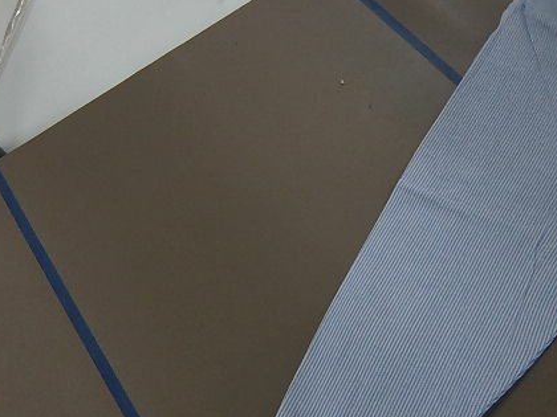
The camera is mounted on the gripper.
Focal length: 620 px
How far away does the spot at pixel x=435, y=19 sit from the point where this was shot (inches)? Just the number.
24.0
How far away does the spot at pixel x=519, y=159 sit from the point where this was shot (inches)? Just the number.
20.6
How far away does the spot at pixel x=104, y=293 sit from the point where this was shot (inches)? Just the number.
21.2
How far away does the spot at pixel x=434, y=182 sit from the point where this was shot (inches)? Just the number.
20.8
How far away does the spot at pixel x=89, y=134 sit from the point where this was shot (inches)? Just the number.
24.4
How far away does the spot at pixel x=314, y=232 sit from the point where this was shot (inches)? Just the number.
20.8
